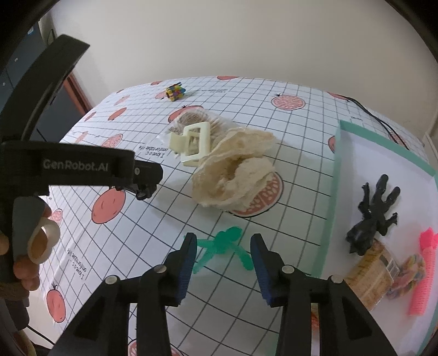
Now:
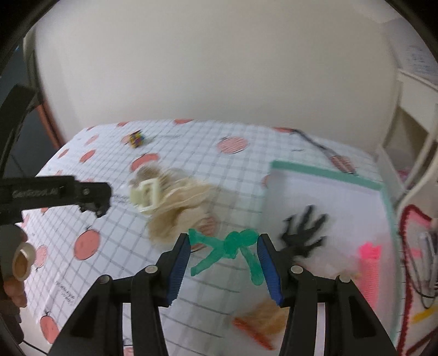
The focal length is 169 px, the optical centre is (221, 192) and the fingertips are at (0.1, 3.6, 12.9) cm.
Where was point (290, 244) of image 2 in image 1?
[369, 216]
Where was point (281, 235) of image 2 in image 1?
[361, 204]
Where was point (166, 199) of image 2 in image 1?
[220, 145]
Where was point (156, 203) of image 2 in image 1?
[205, 151]
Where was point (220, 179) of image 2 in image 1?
[279, 134]
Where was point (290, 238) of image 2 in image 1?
[369, 208]
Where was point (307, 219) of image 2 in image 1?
[384, 189]
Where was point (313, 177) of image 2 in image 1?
[380, 148]
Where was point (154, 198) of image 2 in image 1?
[202, 145]
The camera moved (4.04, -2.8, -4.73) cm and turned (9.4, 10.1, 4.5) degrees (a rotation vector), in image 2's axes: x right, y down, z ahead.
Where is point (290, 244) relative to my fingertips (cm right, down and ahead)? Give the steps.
Match in image 1: (369, 216)
Lens distortion: too large to triangulate
Depth ≈ 17.5 cm
Right of the camera ≈ 7.9 cm
Down from the camera ≈ 5.8 cm
Offset = (right, down, depth) - fingertips = (7.9, 5.8, 17.5) - (0.1, 3.6, 12.9) = (7.8, 2.2, 4.6) cm
Is that point where the fingertips would close? no
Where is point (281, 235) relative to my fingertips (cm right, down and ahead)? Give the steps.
Match in image 1: (361, 204)
Lens distortion: too large to triangulate
Depth ≈ 18.9 cm
Right of the camera ≈ 7.1 cm
Down from the camera ≈ 5.1 cm
Offset = (right, down, depth) - fingertips = (7.1, 5.1, 18.9) - (0.1, 3.6, 12.9) = (7.0, 1.5, 6.0) cm
Is that point where the fingertips would close? no
